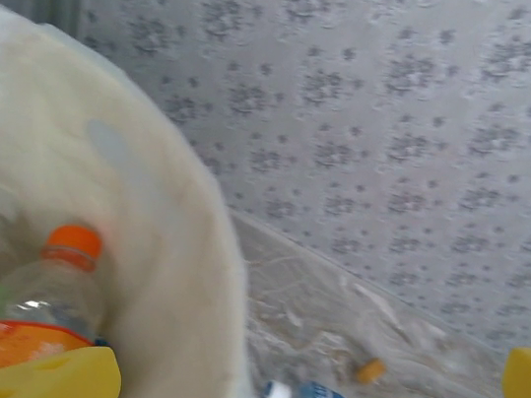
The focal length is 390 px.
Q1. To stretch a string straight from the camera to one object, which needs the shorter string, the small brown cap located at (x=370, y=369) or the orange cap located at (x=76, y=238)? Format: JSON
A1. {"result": "the orange cap"}

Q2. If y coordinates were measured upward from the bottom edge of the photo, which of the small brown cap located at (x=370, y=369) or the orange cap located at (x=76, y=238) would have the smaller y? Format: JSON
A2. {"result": "the small brown cap"}

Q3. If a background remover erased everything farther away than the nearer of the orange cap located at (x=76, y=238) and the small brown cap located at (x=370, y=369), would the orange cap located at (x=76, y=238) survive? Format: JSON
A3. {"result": "yes"}

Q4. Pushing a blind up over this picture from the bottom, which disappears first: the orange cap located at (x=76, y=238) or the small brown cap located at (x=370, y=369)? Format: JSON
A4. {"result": "the small brown cap"}

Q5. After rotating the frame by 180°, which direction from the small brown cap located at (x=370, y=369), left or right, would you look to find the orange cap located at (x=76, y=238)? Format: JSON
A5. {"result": "right"}

